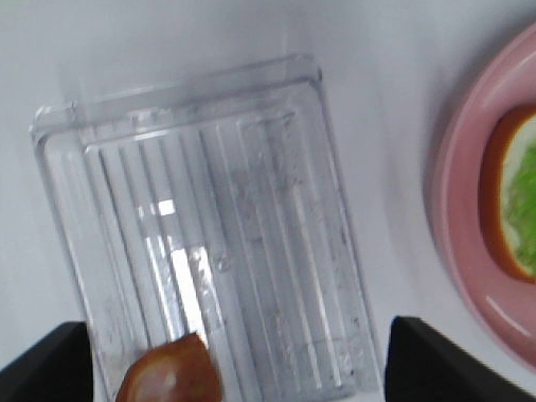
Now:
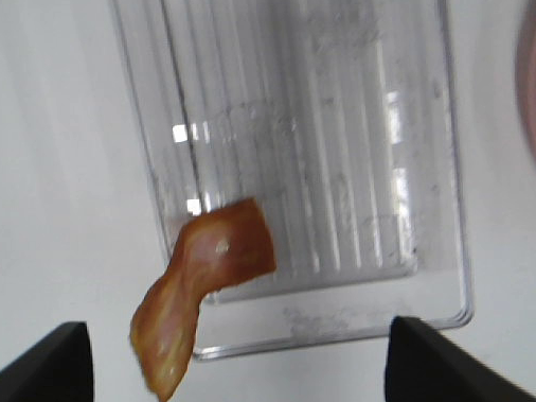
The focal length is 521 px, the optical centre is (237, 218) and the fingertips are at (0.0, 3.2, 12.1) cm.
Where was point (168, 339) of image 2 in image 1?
out of view
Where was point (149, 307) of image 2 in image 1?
out of view
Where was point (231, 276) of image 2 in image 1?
out of view
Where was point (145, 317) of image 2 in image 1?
out of view
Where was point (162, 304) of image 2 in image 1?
out of view
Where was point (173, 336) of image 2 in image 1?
out of view
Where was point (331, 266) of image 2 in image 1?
[273, 393]
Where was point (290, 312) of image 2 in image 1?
out of view
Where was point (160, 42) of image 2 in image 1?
[103, 201]
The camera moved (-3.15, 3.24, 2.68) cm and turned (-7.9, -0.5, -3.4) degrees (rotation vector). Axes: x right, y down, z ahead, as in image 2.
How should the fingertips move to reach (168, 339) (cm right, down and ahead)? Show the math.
In image 1: out of view, so can't triangulate
Estimated depth ≈ 20.8 cm
Right of the camera = (x - centre x) × depth / focal length = (168 - 237) × 20.8 / 521 = -2.8 cm
Down from the camera = (y - centre y) × depth / focal length = (339 - 218) × 20.8 / 521 = 4.8 cm
Offset = (right, down, depth) - fingertips = (-2.8, 4.8, 20.8) - (0.0, 3.2, 12.1) = (-2.8, 1.6, 8.7) cm
Would the fingertips close on that exact spot? no
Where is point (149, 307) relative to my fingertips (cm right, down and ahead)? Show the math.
In image 1: out of view, so can't triangulate
Estimated depth ≈ 20.1 cm
Right of the camera = (x - centre x) × depth / focal length = (149 - 237) × 20.1 / 521 = -3.4 cm
Down from the camera = (y - centre y) × depth / focal length = (307 - 218) × 20.1 / 521 = 3.4 cm
Offset = (right, down, depth) - fingertips = (-3.4, 3.4, 20.1) - (0.0, 3.2, 12.1) = (-3.4, 0.2, 8.0) cm
Would the fingertips close on that exact spot? no
